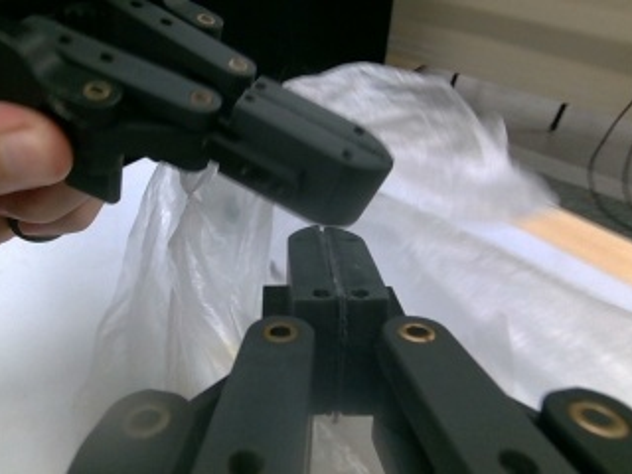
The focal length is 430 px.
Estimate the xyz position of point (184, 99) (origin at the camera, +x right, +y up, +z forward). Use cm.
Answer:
(-2.5, 2.6, 8.0)

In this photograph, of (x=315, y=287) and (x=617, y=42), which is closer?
(x=315, y=287)

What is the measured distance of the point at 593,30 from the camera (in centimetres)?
116.3

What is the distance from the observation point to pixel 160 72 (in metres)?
0.083

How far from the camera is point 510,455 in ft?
0.192

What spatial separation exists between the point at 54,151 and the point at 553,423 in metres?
0.097

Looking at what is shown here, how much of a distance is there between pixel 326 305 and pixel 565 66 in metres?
1.434

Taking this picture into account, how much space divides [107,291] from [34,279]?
74 mm

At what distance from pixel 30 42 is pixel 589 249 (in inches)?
16.29

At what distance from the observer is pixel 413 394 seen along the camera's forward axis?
0.072 m

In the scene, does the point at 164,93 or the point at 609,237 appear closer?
the point at 164,93

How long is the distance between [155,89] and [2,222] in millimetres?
124

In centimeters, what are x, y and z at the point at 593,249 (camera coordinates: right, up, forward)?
(23.1, -1.1, 37.5)

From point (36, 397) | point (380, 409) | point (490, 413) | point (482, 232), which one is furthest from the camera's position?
point (482, 232)

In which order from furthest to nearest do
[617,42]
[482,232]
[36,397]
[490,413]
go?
[617,42] > [482,232] > [36,397] > [490,413]

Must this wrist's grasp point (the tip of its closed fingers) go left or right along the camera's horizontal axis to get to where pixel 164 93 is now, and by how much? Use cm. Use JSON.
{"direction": "left", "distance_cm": 2.9}

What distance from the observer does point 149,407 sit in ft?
0.222

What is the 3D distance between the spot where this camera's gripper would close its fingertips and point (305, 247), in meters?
0.011

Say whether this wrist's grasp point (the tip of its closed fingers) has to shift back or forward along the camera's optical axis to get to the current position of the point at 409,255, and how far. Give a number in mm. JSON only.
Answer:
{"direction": "forward", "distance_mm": 245}

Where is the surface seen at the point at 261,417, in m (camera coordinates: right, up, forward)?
(-0.008, -0.027, 0.064)

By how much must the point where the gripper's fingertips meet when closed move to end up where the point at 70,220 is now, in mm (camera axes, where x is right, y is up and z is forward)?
(-94, 13, 43)

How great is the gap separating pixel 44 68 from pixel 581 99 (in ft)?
4.908

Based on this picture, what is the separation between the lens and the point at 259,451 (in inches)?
2.26

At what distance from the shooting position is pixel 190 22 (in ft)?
0.345

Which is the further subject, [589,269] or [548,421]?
[589,269]

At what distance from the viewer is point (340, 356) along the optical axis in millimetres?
99

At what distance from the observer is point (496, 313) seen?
0.323m
